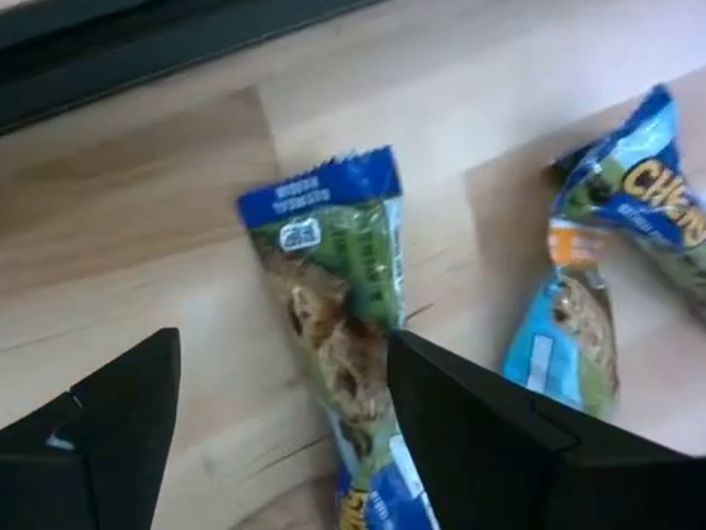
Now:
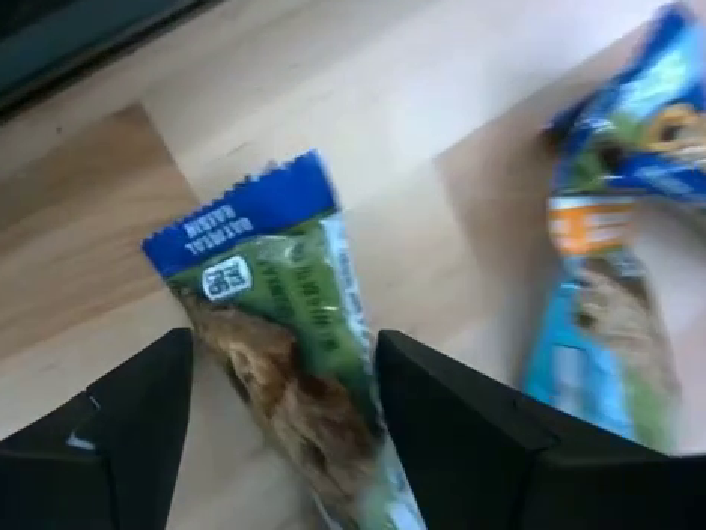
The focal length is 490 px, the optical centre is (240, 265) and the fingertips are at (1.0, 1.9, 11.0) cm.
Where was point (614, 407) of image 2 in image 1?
[572, 388]
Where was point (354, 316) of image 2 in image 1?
[396, 278]
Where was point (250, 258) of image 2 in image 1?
[323, 221]
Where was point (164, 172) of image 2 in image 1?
[261, 145]
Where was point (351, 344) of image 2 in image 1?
[392, 298]
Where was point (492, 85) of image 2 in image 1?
[516, 122]
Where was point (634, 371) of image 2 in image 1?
[591, 361]
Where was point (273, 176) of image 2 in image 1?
[352, 161]
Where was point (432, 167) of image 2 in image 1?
[461, 180]
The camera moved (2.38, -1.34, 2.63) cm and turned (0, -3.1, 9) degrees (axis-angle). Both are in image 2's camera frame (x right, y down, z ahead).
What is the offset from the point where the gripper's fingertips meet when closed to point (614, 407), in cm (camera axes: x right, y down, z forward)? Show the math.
Match in image 1: (572, 388)
Lens distortion: small
Corrected for the turn = (572, 388) rotated by (0, 3.1, -9) degrees = (628, 335)
Disparity in y = 335 - 407 = -72 px
Pixels from centre = 335 - 265 = 70 px
Depth = (focal length · move down - pixels from centre · move ahead) / disparity = (490 · (-1.34) - 70 · 2.63) / (-72) = (-656.6 - 184.1) / (-72) = -840.7 / (-72) = 11.7 cm
Right of the camera ≈ 9.1 cm
Down from the camera ≈ 3.4 cm
Offset = (right, down, depth) - fingertips = (9.1, 3.4, 11.7) - (1.0, 1.9, 11.0) = (8.1, 1.5, 0.7) cm
Between the fingers? no
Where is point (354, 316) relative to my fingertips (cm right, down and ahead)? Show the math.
Match in image 1: (396, 278)
Lens distortion: small
Corrected for the turn = (396, 278) rotated by (0, 3.1, -9) degrees = (426, 251)
Disparity in x = 426 - 354 = 72 px
Pixels from centre = 426 - 240 = 186 px
Depth = (focal length · move right - pixels from centre · move ahead) / disparity = (490 · 2.38 - 186 · 2.63) / 72 = (1166.2 - 489.18) / 72 = 677.02 / 72 = 9.4 cm
Right of the camera = (x - centre x) · depth / focal length = (354 - 240) · 9.4 / 490 = 2.2 cm
Down from the camera = (y - centre y) · depth / focal length = (316 - 265) · 9.4 / 490 = 1.0 cm
Offset = (right, down, depth) - fingertips = (2.2, 1.0, 9.4) - (1.0, 1.9, 11.0) = (1.2, -0.9, -1.6) cm
Between the fingers? maybe
